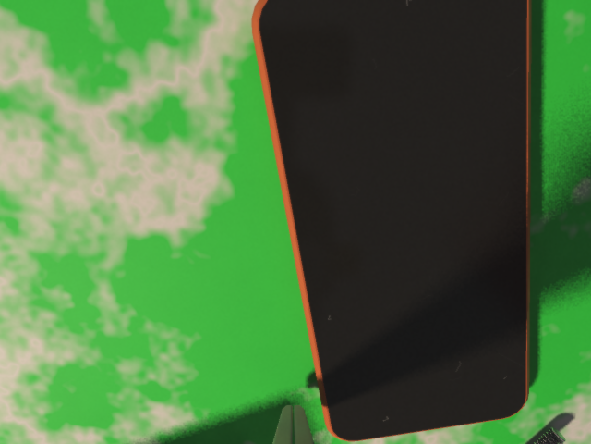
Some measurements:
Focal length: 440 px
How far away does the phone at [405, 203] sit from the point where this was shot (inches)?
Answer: About 4.9 inches.
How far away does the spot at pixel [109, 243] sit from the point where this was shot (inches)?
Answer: About 5.3 inches.
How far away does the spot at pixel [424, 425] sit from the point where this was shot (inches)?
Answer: About 5.9 inches.
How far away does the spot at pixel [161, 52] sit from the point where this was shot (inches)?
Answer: About 4.6 inches.
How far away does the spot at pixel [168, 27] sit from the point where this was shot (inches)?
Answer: About 4.5 inches.
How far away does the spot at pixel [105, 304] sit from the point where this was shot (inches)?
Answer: About 5.5 inches.
